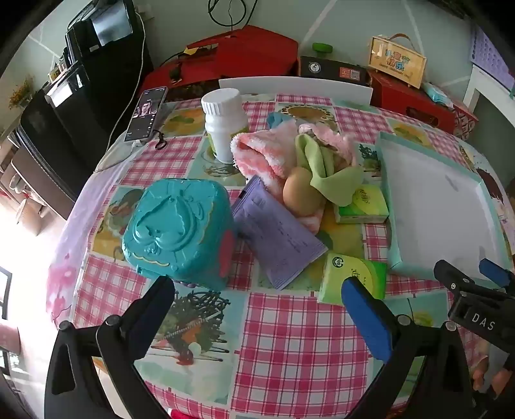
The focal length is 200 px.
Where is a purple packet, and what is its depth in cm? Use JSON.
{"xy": [283, 246], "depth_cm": 18.1}
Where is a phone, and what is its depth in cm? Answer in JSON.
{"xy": [142, 122], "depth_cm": 34.4}
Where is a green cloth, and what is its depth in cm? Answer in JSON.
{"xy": [338, 187], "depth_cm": 17.0}
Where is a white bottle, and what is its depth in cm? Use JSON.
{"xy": [226, 117], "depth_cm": 21.4}
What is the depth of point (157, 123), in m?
0.37
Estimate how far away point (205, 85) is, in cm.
53.3
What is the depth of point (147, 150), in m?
0.32
